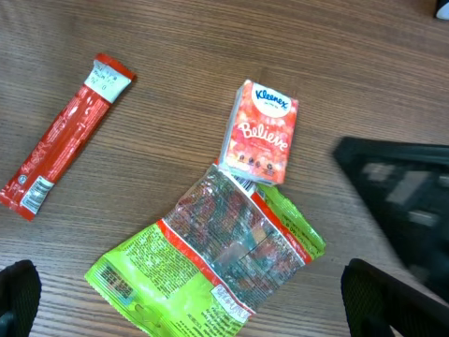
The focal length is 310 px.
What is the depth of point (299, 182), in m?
0.287
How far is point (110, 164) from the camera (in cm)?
26.4
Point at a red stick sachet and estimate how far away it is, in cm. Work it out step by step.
Pixel: (21, 195)
Edges: (13, 209), (118, 62)
Apparent size = sqrt((118 - 13)**2 + (209 - 62)**2) = 181 px
Actual size ~ 15.2 cm
Depth = focal length * actual size / apparent size = 310 * 15.2 / 181 = 26.0 cm
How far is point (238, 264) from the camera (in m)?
0.264
